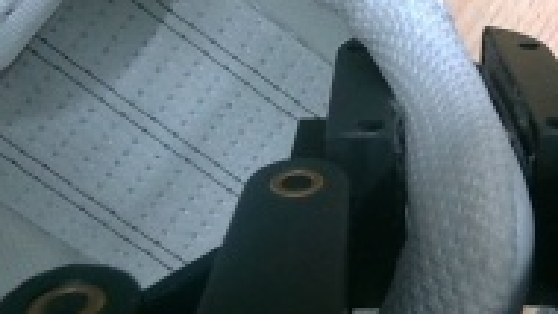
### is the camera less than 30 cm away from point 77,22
yes

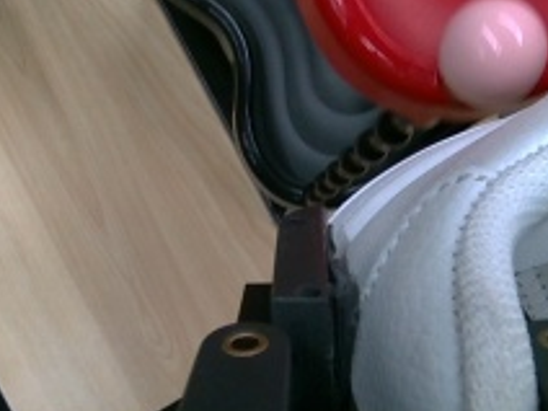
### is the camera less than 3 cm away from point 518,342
no

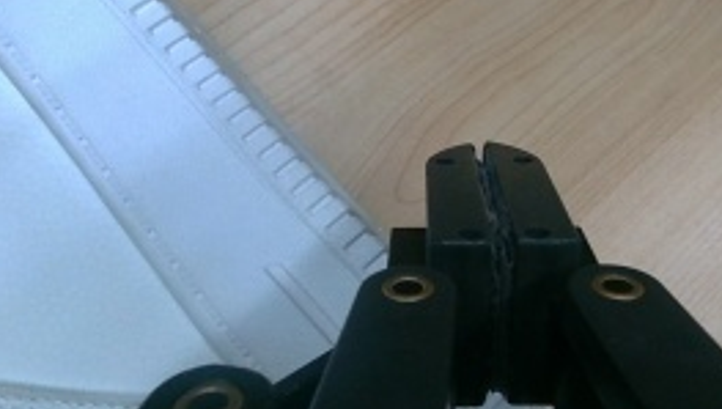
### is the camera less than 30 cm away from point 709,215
yes

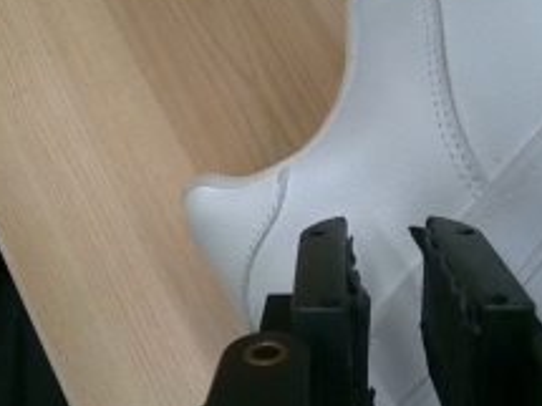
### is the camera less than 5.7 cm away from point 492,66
no

